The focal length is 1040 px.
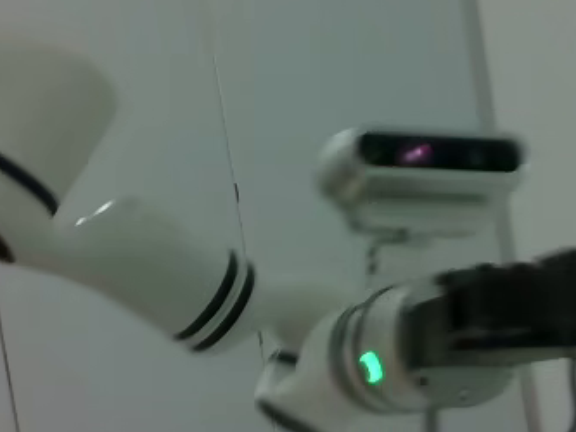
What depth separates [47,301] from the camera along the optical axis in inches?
50.02

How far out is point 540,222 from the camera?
1.15m

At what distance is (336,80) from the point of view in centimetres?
124.2

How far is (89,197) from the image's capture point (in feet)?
4.04

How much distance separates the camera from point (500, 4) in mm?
1151

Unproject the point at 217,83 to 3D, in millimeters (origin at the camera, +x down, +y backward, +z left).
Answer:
(-155, -1235, 83)

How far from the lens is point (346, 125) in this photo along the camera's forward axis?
4.084 feet

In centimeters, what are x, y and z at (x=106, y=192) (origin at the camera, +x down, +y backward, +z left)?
(-2.7, -123.6, 21.3)

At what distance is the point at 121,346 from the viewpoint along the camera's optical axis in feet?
4.18

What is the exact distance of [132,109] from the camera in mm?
1232

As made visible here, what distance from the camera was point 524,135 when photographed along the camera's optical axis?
1141mm

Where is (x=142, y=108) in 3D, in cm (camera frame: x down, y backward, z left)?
(-12.6, -123.2, 16.9)

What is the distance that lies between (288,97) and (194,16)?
0.467ft

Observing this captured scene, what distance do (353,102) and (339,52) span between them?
2.39 inches

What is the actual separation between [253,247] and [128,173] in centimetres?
17.0

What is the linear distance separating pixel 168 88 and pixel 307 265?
264 mm
